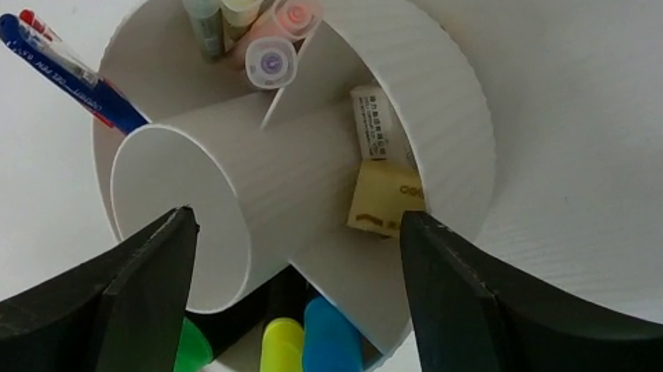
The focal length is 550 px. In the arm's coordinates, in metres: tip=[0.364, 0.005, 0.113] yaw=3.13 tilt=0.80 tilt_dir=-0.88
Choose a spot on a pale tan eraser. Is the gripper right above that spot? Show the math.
Pale tan eraser: at (388, 188)
Where the gripper would land: (375, 173)
Gap right in the image ≈ 0.005 m
Gap up in the image ≈ -0.004 m
Image right, in the arm's axes = (cos(yaw), sin(yaw)) = (cos(3.13), sin(3.13)) = (-1.000, 0.012)
Image up, in the arm's axes = (-sin(yaw), cos(yaw)) = (-0.012, -1.000)
Move = gap right × image right + gap up × image up = 0.005 × (-1.000, 0.012) + (-0.004) × (-0.012, -1.000) = (-0.005, 0.004) m
New position = tip + move = (0.364, 0.005) + (-0.005, 0.004) = (0.359, 0.009) m
Distance to move = √((-0.005)² + 0.004²) = 0.006 m
Lined up (within 0.02 m)? 0.006 < 0.02, so yes
